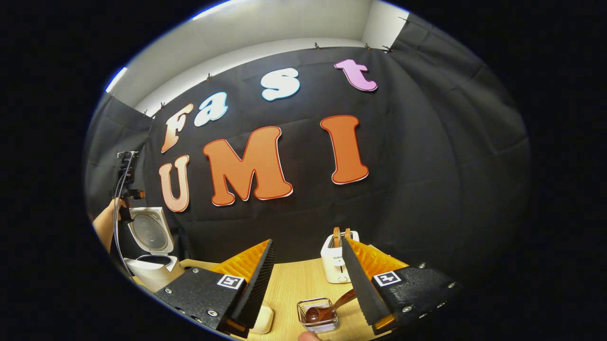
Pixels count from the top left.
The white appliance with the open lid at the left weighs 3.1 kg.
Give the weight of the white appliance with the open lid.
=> It weighs 3.1 kg.
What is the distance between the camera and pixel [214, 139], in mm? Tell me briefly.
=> 495 mm from the camera.
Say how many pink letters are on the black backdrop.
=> There is one pink letter.
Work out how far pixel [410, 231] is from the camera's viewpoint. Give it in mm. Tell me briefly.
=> Pixel [410, 231] sits about 531 mm away.
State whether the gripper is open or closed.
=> The gripper is open.
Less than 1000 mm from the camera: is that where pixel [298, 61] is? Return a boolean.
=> True
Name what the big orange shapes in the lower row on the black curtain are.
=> They are the letters U, M and I.
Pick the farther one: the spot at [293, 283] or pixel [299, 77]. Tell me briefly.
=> Pixel [299, 77] sits farther back.
